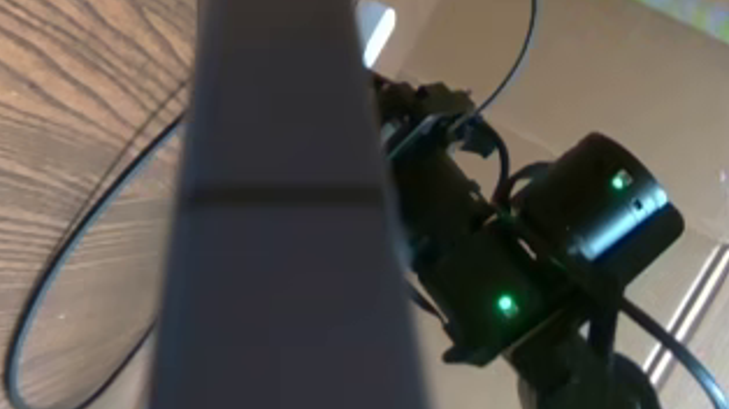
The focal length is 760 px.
Estimate the distance between the camera and the point at (289, 314). Report lengths in mm.
Answer:
Around 54 mm.
what depth is the point at (405, 70) at
Report lengths in mm.
Answer:
Around 984 mm.
what is distance between the point at (289, 314) and the point at (284, 212)
Report lengths in mm.
Answer:
Around 10 mm.
Checking: how far is the point at (284, 212) from my camera right now (mm)?
Answer:
Around 61 mm.
Which has the larger depth value, the point at (8, 80) or the point at (553, 263)?
Answer:
The point at (553, 263).
